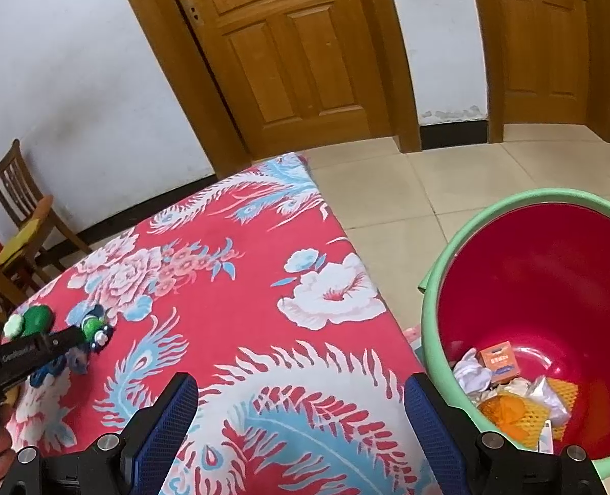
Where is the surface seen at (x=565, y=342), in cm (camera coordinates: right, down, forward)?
(35.2, 11.2, 30.5)

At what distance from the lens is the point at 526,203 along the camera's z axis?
0.785 ft

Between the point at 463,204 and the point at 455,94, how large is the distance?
21.32 inches

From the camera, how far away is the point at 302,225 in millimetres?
267

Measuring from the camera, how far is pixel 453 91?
1163 mm

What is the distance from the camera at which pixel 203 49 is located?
129.8cm

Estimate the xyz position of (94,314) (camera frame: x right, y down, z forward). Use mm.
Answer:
(-209, 59, 259)

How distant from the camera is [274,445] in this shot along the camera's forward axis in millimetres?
139

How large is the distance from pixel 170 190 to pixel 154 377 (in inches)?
61.23

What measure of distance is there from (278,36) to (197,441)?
1.575 m

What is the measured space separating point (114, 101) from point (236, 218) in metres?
1.395

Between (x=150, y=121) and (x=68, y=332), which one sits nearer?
(x=68, y=332)

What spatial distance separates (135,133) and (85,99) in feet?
1.137

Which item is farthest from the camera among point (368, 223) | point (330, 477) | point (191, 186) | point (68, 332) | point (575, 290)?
point (191, 186)

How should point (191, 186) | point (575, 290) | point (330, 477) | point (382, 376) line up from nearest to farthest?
point (330, 477), point (382, 376), point (575, 290), point (191, 186)

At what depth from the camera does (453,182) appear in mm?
1158

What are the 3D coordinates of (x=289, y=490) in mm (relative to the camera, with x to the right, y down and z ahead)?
(-7, 115, 119)

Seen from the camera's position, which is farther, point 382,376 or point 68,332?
point 68,332

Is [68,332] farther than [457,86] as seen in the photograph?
No

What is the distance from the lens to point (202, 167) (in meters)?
1.486

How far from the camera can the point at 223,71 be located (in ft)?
4.566

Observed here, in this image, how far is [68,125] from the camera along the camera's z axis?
123.0cm

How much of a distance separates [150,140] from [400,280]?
4.251ft
